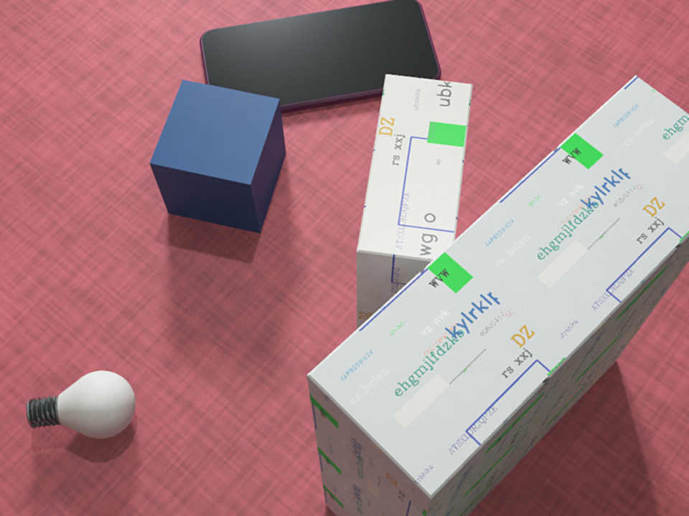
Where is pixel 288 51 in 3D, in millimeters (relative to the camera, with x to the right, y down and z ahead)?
(-38, -139, 638)

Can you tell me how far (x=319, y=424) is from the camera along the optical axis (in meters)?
0.36

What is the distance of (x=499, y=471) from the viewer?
1.496ft

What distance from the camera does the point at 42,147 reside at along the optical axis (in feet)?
2.02

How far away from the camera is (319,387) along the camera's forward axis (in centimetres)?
31.9

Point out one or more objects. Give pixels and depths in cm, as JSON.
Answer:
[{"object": "block", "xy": [219, 155], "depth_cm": 54.2}, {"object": "box", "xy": [410, 185], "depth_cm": 40.0}]

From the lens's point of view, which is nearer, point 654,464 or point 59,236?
point 654,464

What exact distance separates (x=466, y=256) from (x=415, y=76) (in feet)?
1.03

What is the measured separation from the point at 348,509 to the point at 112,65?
35.1 cm

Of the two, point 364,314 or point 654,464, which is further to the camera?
point 654,464

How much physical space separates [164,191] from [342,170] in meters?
0.11

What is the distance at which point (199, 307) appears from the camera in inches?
22.28

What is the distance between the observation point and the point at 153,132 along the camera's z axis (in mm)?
620

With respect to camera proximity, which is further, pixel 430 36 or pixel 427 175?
pixel 430 36

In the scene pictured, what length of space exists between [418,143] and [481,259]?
8.8cm

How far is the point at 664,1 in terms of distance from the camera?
0.66 metres

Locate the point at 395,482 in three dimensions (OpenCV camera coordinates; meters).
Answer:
(0.018, 0.078, 0.328)

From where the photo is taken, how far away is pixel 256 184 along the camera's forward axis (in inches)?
21.57
